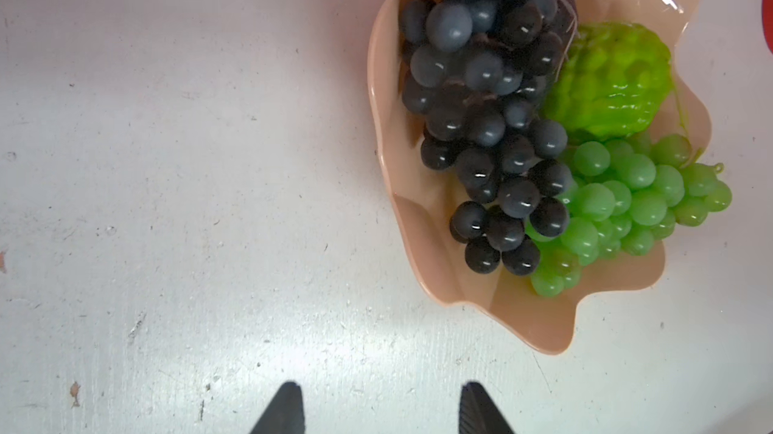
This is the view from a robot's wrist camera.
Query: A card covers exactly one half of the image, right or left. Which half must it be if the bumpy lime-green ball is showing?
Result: left
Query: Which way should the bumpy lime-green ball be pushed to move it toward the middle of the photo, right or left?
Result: left
